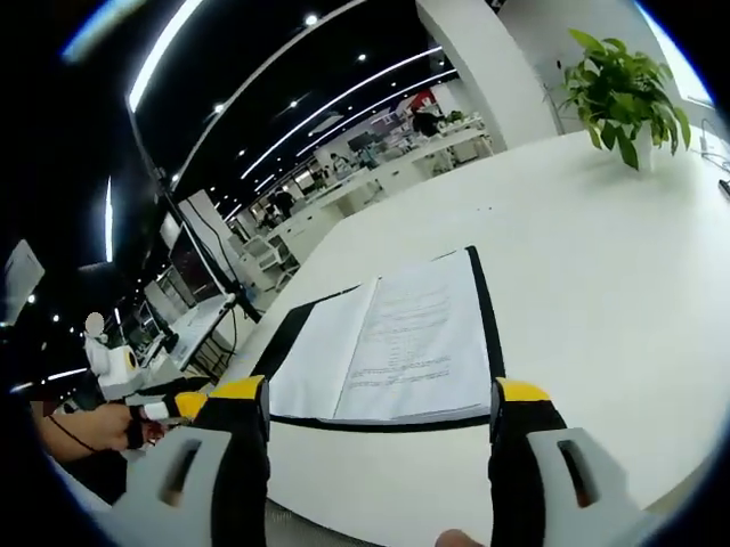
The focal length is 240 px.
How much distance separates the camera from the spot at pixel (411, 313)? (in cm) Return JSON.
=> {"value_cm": 34.9}
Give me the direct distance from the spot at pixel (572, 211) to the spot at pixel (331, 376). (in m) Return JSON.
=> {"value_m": 0.507}
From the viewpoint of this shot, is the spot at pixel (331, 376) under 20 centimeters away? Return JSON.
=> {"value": false}
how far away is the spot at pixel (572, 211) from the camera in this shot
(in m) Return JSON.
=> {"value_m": 0.324}
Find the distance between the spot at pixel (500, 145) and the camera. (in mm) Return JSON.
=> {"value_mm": 2238}
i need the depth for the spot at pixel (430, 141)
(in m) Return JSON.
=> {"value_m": 2.812}
